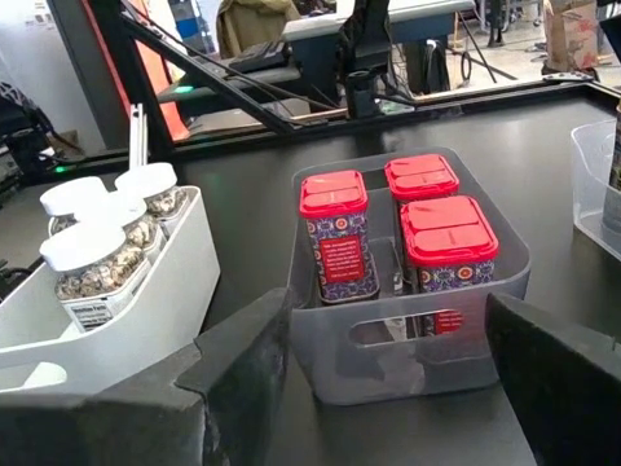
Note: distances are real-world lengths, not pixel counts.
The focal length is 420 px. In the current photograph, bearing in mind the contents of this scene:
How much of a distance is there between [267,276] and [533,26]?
16.397 feet

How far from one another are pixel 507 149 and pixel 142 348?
50.5cm

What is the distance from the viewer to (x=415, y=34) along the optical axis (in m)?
1.189

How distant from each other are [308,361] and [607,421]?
0.189 m

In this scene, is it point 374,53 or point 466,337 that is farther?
point 374,53

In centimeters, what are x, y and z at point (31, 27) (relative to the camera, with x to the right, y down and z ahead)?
(-230.4, -170.6, 373.8)

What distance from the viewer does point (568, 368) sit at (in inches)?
2.71

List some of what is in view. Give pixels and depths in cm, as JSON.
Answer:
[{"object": "grey tub", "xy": [399, 350], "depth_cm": 22.7}]

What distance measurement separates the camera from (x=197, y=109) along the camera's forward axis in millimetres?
1054

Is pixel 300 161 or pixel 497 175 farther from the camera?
pixel 300 161

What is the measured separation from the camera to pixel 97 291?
0.264 metres

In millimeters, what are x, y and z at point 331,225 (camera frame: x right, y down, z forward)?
(16, -5, 304)

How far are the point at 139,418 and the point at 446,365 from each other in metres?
0.220

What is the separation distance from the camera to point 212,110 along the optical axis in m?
1.064

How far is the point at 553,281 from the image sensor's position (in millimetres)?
310

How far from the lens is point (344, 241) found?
0.309 m

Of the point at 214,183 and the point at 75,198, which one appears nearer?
the point at 75,198

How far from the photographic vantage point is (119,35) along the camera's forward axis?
69.3 centimetres
